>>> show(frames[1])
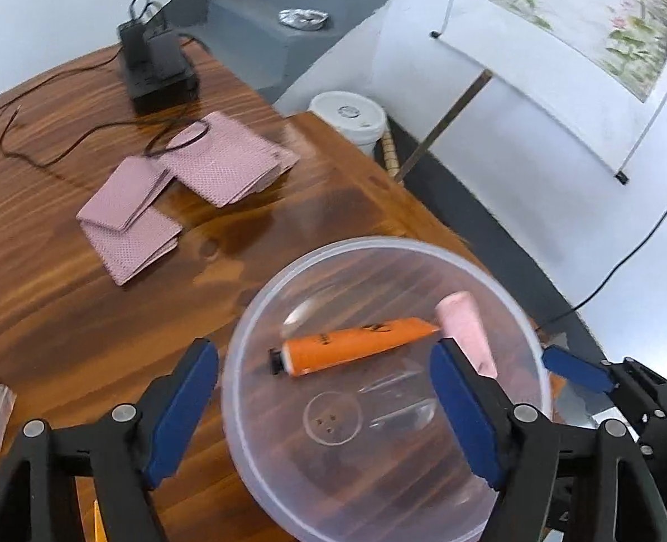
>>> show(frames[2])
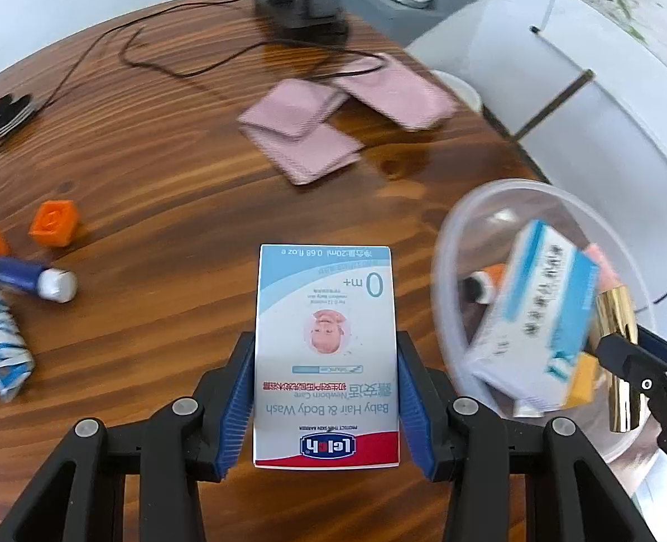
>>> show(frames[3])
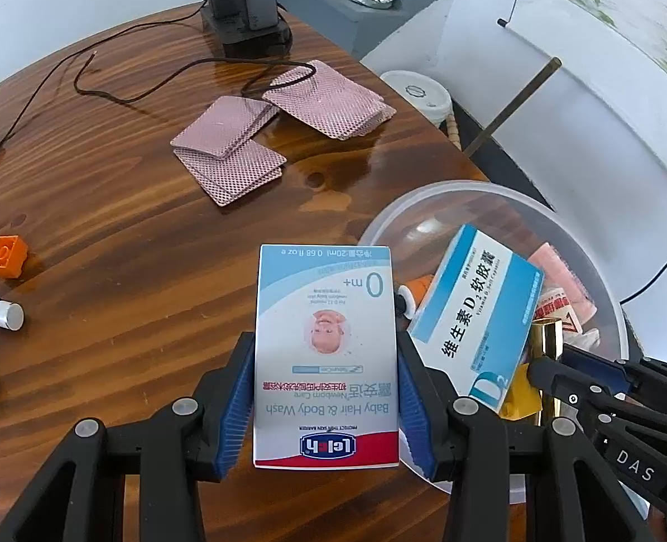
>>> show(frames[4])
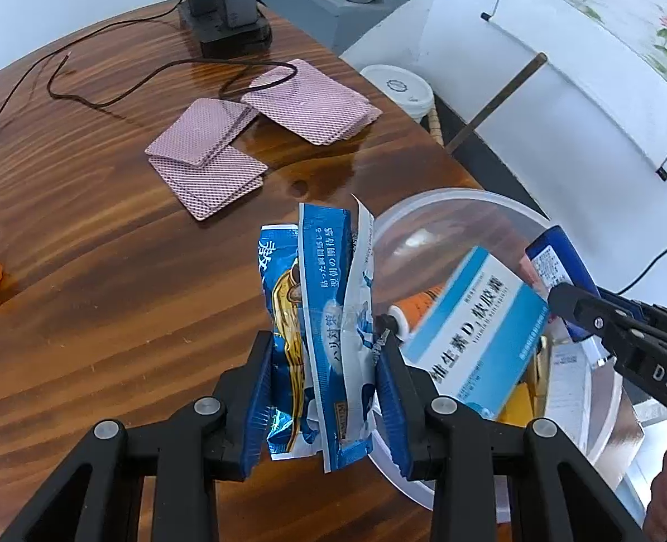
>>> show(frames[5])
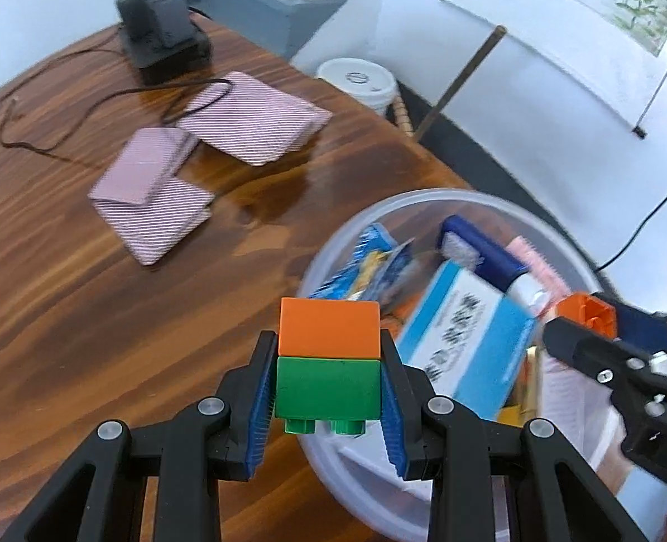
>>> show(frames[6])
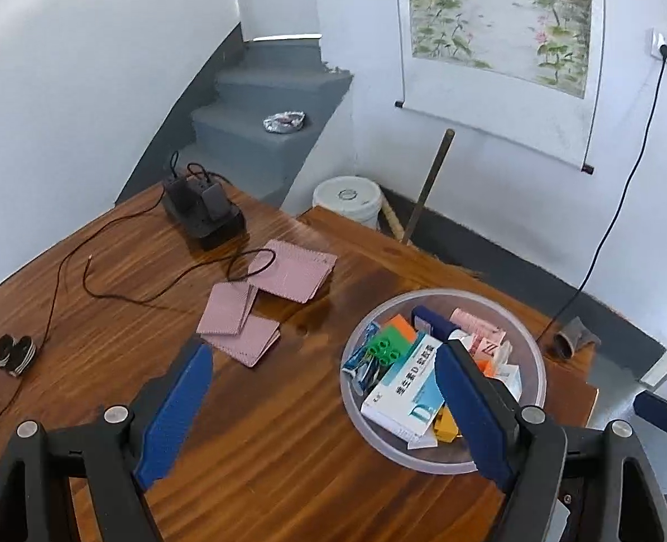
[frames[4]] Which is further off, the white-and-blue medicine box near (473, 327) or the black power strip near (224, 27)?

black power strip

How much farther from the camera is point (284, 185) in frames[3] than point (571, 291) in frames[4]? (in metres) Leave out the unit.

0.113

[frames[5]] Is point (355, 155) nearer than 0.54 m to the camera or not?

yes

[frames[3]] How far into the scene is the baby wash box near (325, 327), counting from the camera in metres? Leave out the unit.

0.106

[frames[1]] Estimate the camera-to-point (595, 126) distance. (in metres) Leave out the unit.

0.667

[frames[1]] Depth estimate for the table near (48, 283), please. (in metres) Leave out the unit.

0.218

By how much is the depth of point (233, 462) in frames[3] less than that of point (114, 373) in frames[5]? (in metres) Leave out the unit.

0.098

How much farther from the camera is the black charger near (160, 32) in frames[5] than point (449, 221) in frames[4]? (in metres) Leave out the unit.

0.041

